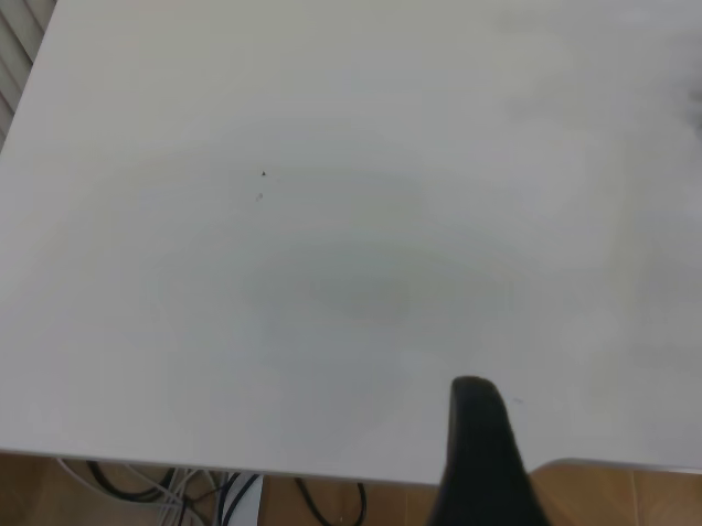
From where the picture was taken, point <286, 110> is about 577 mm away.
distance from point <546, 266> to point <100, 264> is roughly 336 mm
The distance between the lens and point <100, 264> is 514 mm.
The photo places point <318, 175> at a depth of 548 mm.
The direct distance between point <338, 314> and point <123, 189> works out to 203 mm.
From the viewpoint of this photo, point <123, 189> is 543 mm away.
